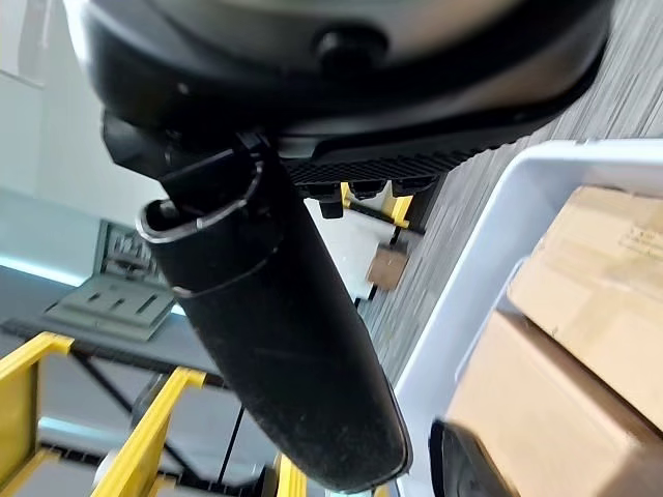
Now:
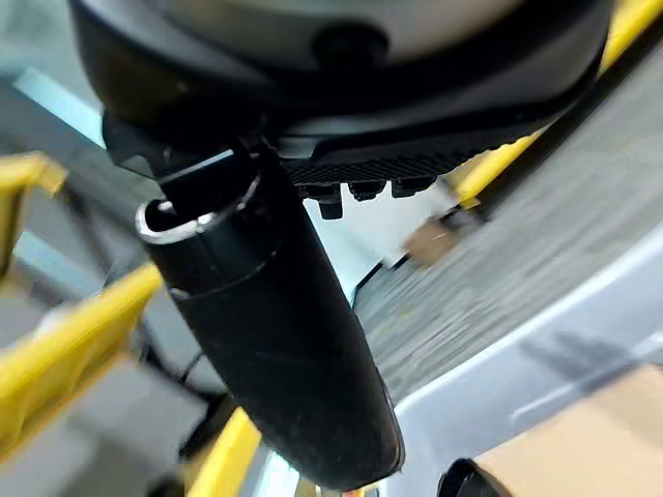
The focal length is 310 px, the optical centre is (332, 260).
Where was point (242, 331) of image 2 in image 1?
on the gripper
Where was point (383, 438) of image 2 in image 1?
on the gripper
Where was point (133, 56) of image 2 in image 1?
on the gripper
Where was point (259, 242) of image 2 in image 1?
on the gripper
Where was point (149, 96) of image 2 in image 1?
on the gripper
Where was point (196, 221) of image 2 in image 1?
on the gripper
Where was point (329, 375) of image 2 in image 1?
on the gripper
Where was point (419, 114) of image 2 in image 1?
on the gripper
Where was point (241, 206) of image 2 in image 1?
on the gripper
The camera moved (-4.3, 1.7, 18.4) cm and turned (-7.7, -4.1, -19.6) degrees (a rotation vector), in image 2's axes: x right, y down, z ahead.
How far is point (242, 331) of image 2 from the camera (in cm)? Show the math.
Match in image 1: it moves with the camera, so can't triangulate
Estimated depth ≈ 7.0 cm
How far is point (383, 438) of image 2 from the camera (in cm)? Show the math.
Match in image 1: it moves with the camera, so can't triangulate
Estimated depth ≈ 9.8 cm
